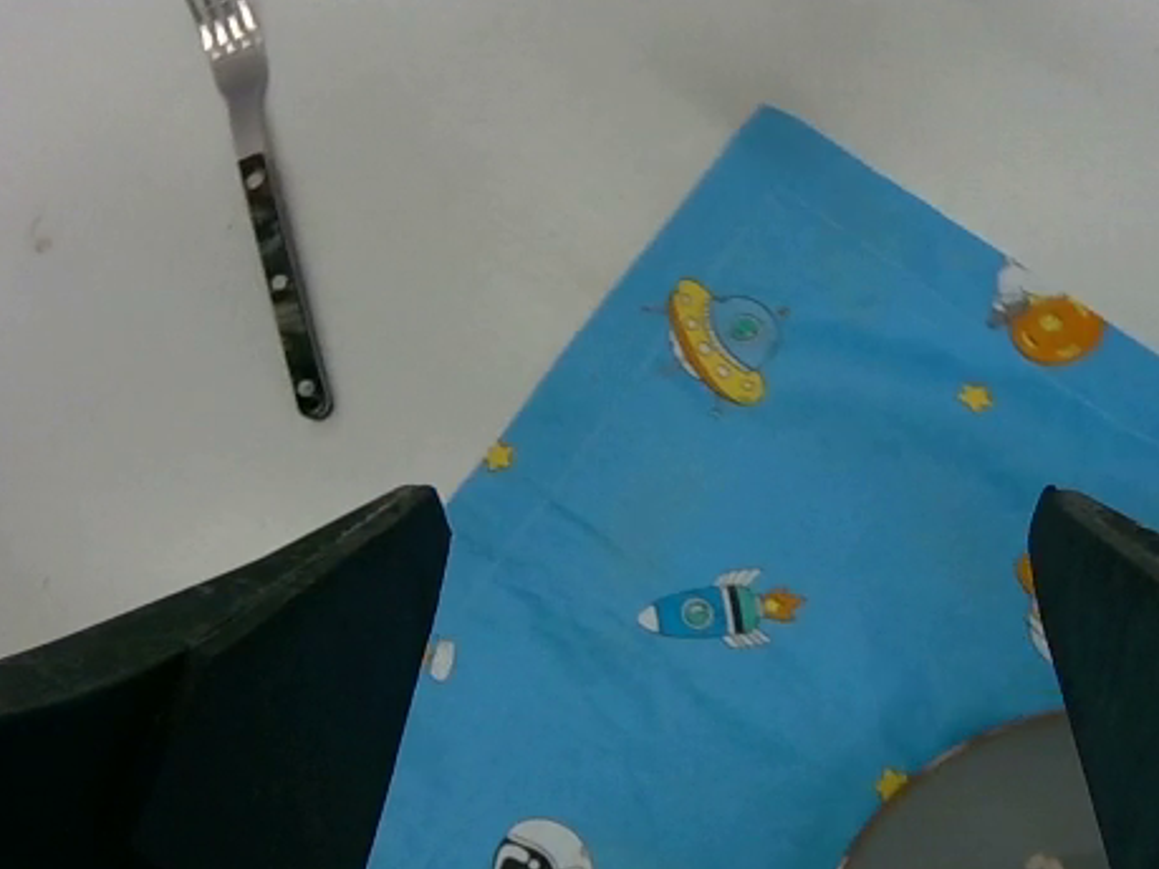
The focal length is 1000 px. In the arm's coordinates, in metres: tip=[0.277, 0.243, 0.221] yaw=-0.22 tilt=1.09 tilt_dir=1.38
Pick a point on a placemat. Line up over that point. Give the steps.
Placemat: at (743, 587)
Spot straight below the gripper: (782, 566)
Offset right in the picture ≈ -0.015 m
Offset up in the picture ≈ -0.007 m
Picture right, in the arm's axes = (cos(yaw), sin(yaw)) = (cos(-0.22), sin(-0.22)) = (0.976, -0.218)
Picture up, in the arm's axes = (-sin(yaw), cos(yaw)) = (0.218, 0.976)
Move = offset right · picture right + offset up · picture up = -0.015 · (0.976, -0.218) + (-0.007) · (0.218, 0.976) = (-0.016, -0.004) m
Target = tip + move = (0.277, 0.243) + (-0.016, -0.004) = (0.261, 0.239) m
Length of the move = √((-0.016)² + (-0.004)²) = 0.016 m
Lined up already (within 0.02 m)? 0.016 < 0.02, so yes
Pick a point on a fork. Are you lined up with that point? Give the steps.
Fork: at (231, 36)
Spot straight below the gripper: (782, 566)
Offset right in the picture ≈ -0.239 m
Offset up in the picture ≈ 0.228 m
Picture right, in the arm's axes = (cos(yaw), sin(yaw)) = (cos(-0.22), sin(-0.22)) = (0.976, -0.218)
Picture up, in the arm's axes = (-sin(yaw), cos(yaw)) = (0.218, 0.976)
Move = offset right · picture right + offset up · picture up = -0.239 · (0.976, -0.218) + 0.228 · (0.218, 0.976) = (-0.184, 0.275) m
Target = tip + move = (0.277, 0.243) + (-0.184, 0.275) = (0.093, 0.518) m
Length of the move = √((-0.184)² + 0.275²) = 0.331 m
Lined up (within 0.02 m)? 0.331 ≥ 0.02, so no
